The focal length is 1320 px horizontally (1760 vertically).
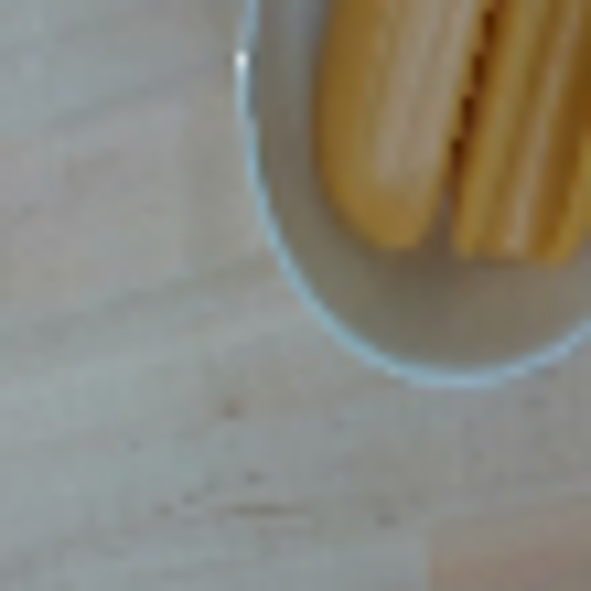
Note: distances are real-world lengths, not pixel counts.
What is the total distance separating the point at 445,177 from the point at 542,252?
2.7cm

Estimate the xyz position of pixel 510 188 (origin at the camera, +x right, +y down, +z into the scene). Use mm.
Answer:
(49, -18, 318)

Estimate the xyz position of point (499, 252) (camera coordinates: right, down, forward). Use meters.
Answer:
(0.048, -0.007, 0.323)

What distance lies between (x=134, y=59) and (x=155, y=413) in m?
0.077

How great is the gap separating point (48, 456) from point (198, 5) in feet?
0.349

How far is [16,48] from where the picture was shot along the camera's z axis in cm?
33.2

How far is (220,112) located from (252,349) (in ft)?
0.172

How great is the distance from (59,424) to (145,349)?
0.099 ft

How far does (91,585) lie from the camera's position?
38.6 cm

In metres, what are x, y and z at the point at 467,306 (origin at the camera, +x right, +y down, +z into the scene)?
(0.041, 0.002, 0.323)

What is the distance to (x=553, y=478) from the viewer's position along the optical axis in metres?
0.390

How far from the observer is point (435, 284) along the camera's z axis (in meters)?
0.325

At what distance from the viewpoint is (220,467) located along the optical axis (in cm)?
37.7

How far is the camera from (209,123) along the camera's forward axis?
1.128 feet

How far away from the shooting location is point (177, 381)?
36.7 cm

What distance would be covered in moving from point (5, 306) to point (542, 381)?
0.490 ft

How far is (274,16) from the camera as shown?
315 mm

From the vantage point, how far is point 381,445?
38.0cm
